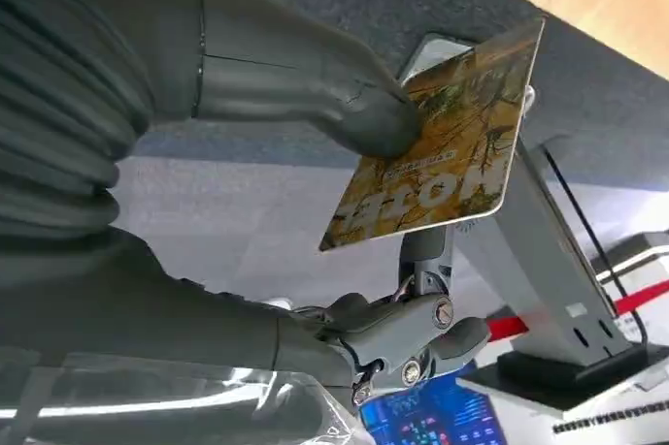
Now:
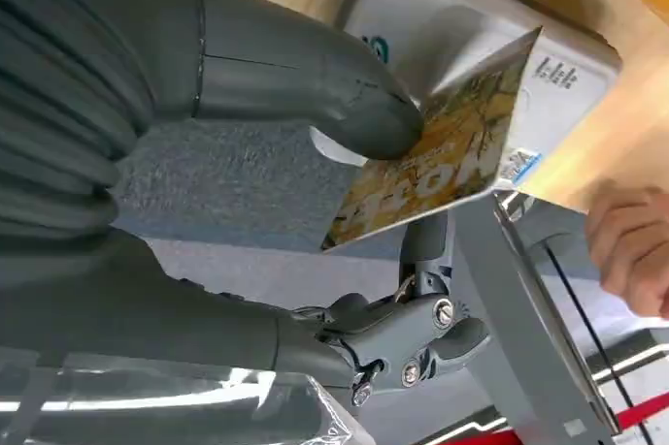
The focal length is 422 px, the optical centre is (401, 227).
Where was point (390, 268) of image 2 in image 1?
hidden
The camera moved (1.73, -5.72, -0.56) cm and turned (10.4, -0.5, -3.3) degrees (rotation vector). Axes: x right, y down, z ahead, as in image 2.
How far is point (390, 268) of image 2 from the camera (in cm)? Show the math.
Same point in image 1: hidden, so can't triangulate
Depth by eye ≈ 195.6 cm
